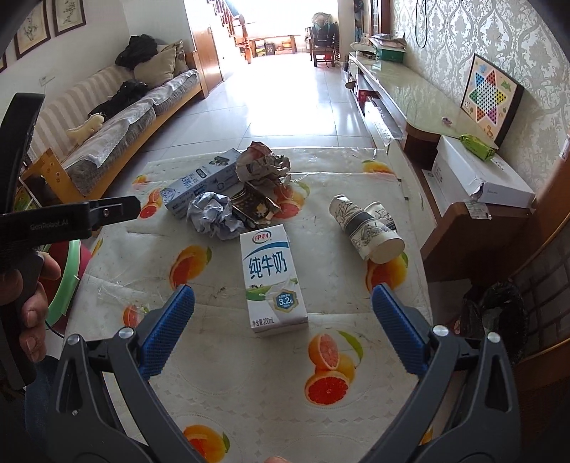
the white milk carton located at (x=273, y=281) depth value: 20.2 cm
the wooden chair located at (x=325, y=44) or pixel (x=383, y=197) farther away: the wooden chair located at (x=325, y=44)
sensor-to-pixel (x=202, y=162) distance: 41.0 cm
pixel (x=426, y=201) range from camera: 52.6 cm
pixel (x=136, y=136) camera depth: 115.1 cm
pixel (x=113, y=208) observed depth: 11.9 cm
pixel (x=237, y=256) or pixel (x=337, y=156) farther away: pixel (x=337, y=156)
